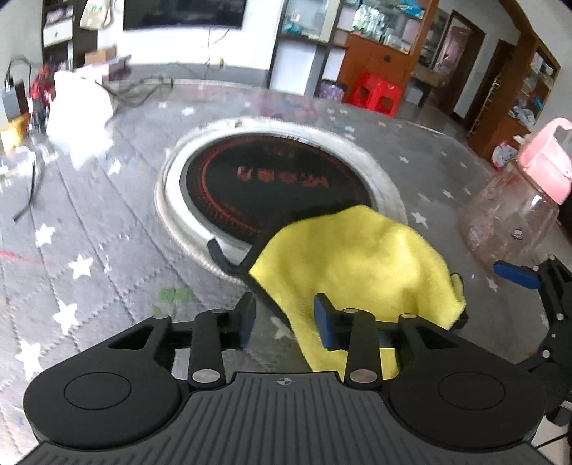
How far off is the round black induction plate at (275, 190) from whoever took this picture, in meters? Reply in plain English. From the viewpoint of this photo, the round black induction plate at (275, 190) is 0.304m away.
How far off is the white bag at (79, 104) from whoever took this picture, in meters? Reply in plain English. From the viewpoint of this photo, the white bag at (79, 104) is 0.287m away.
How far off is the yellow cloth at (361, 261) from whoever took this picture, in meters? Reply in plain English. From the viewpoint of this photo, the yellow cloth at (361, 261) is 0.210m away.
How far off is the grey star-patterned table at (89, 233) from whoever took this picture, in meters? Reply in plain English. From the viewpoint of this photo, the grey star-patterned table at (89, 233) is 0.204m away.
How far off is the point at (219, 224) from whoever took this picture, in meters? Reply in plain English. From the viewpoint of this photo, the point at (219, 224) is 0.252m away.
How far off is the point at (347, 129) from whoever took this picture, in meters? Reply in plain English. From the viewpoint of this photo, the point at (347, 129) is 0.471m away.
